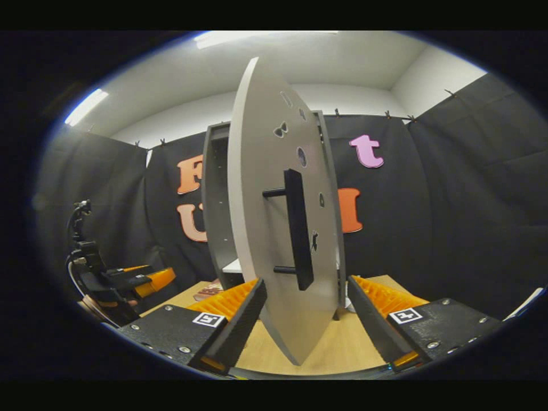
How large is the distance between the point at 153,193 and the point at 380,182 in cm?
162.8

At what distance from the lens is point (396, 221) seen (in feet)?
3.057

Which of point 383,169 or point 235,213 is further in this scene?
point 383,169

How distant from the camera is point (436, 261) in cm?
77.2

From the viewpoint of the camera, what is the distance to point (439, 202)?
78.6 cm

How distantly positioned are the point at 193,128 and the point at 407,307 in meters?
2.147

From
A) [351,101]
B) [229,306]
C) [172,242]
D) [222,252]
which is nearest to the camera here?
[229,306]

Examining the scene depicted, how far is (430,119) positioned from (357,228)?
1.001m

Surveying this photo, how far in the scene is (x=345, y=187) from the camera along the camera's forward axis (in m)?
1.022

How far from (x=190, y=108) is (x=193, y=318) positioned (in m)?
2.430

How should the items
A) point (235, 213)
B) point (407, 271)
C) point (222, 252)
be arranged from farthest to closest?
point (407, 271), point (222, 252), point (235, 213)

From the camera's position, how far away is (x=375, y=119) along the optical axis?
40.38 inches

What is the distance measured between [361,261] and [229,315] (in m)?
1.079

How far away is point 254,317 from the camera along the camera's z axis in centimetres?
10.9

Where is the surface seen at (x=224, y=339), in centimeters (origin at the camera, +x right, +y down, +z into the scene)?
(-2.8, 7.2, 6.2)

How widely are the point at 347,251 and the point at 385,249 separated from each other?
25.1cm

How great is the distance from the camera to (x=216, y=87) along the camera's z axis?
5.353 feet

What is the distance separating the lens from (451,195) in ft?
2.239

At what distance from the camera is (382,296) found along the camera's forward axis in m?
0.091

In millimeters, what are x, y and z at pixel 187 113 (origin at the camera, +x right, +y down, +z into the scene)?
(-1098, -1250, 1761)

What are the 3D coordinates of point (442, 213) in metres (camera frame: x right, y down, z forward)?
(1.029, 0.051, 0.764)

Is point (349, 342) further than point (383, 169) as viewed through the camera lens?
No

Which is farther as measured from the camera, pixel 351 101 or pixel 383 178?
pixel 351 101
